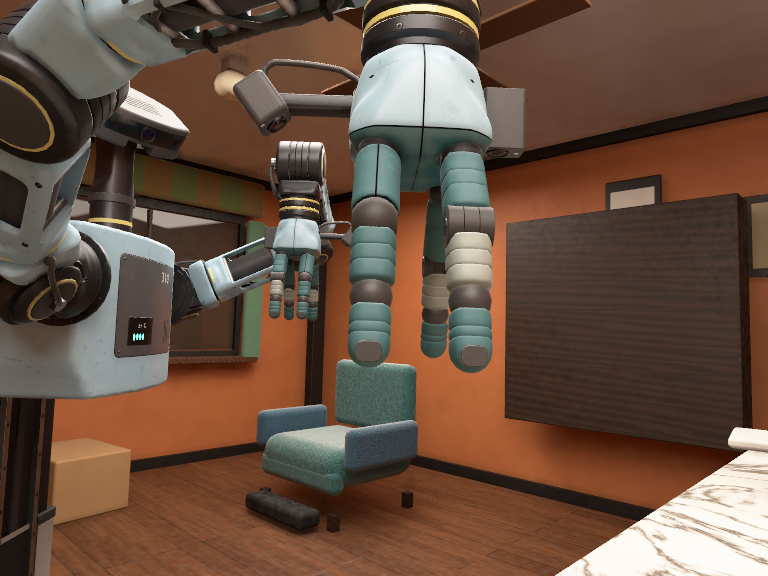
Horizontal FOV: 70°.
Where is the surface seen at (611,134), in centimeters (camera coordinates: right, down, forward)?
(165.0, -111.3, 397.2)

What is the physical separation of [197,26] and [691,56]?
324.1cm

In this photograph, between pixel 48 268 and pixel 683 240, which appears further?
pixel 683 240

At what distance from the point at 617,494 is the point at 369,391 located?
73.61 inches

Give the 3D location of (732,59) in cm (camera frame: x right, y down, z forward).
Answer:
(185.0, -121.3, 290.8)

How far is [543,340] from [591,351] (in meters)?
0.348

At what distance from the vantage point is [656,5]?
2454 millimetres

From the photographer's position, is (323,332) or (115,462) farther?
(323,332)

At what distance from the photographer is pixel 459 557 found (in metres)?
2.972

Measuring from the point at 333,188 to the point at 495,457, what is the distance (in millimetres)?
3120

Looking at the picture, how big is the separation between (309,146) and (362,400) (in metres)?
3.459

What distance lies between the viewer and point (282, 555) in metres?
2.935

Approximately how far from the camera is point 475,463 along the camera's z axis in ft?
15.138

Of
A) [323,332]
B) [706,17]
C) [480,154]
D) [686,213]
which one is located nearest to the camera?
[480,154]

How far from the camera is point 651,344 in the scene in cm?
335.6

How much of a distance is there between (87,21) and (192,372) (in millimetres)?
4990

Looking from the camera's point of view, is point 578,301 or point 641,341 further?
point 578,301

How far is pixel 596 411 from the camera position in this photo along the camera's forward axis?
3.557 meters

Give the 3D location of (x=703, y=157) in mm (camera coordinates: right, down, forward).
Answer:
(2093, -855, 3589)

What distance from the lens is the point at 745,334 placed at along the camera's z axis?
310.7 centimetres

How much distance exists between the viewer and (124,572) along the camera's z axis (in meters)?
2.683

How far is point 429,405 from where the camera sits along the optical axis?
196.78 inches

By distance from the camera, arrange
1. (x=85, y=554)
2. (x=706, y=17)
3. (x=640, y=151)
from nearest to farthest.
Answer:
(x=706, y=17) → (x=85, y=554) → (x=640, y=151)
